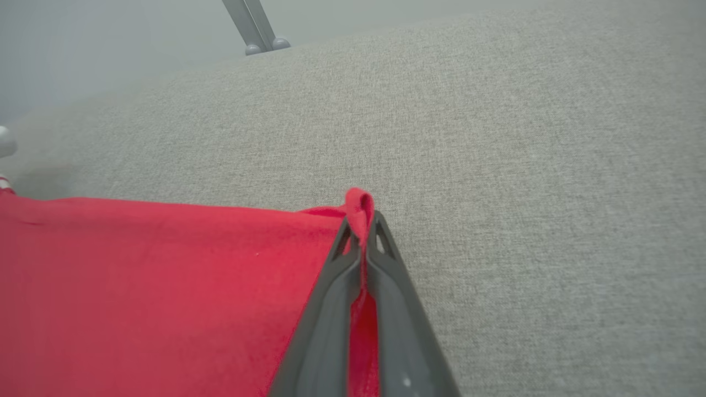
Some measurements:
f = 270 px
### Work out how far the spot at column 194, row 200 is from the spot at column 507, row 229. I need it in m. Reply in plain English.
Straight-line distance, the spot at column 194, row 200 to the spot at column 507, row 229: 0.194 m.

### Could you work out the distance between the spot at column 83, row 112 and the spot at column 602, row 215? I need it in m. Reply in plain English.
From the spot at column 83, row 112 to the spot at column 602, row 215 it is 0.504 m.

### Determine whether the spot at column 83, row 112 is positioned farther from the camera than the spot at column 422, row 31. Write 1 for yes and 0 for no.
1

